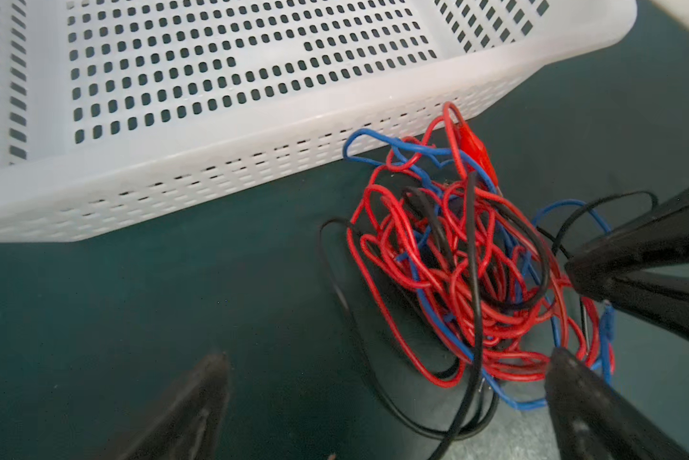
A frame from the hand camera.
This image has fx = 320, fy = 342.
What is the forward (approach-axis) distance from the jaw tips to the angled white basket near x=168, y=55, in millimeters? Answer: 186mm
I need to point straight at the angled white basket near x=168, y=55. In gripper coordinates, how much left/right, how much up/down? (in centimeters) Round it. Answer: 15cm left, then 6cm up
